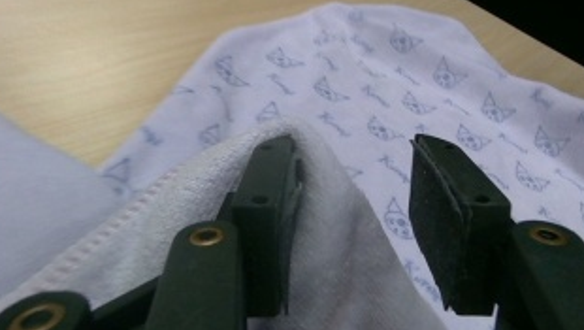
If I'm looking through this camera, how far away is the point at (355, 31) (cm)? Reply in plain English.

The distance from the camera to the point at (355, 31) is 36.4cm.

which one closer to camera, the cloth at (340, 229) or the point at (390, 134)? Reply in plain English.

In the depth comparison of the cloth at (340, 229) and the point at (390, 134), the closer one is the cloth at (340, 229).

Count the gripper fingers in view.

Two fingers

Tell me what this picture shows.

Two dark gripper fingers are held over pale, patterned fabric lying on a light wood-look surface.

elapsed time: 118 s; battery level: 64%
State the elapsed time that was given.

The elapsed time is 118 s.

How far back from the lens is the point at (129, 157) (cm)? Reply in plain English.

The distance between the camera and the point at (129, 157) comes out to 20.6cm.

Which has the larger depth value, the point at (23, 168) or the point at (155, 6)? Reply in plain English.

Of the pair the point at (23, 168) and the point at (155, 6), the one farther out is the point at (155, 6).

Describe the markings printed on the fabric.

The pale fabric is printed with small blue-grey drawings that look like animal faces and little bone or fish shapes.

